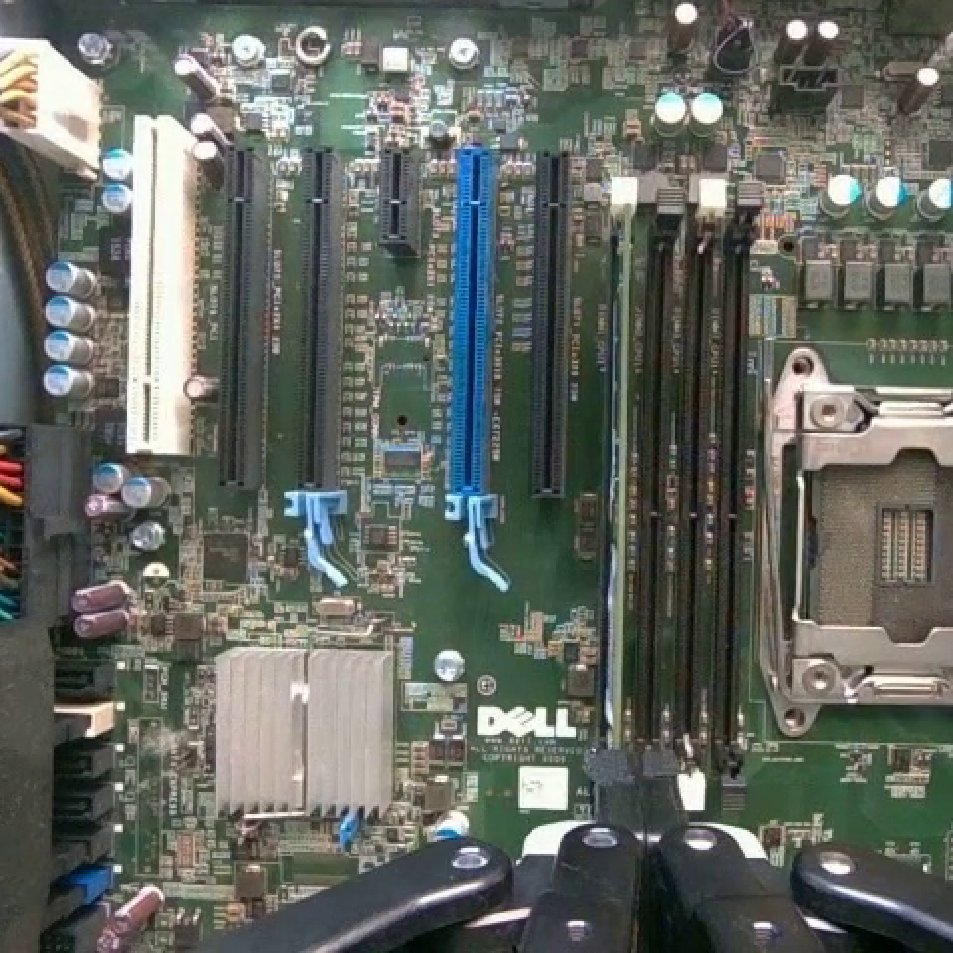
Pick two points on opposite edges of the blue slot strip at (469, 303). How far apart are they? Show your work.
Physical size ≈ 11.0 cm
Edge pixels: (464, 147), (478, 572)
Size in the image = √((478 − 464)² + (572 − 147)²) = 425 px
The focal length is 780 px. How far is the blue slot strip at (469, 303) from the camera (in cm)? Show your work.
Depth = focal length × physical size / size in the image = 780 × 11.0 / 425 = 20.2 cm
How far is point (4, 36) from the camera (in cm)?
20.2
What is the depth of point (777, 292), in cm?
21.1
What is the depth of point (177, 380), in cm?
20.5
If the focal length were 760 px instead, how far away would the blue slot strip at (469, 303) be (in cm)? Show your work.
Depth = focal length × physical size / size in the image = 760 × 11.0 / 425 = 19.7 cm
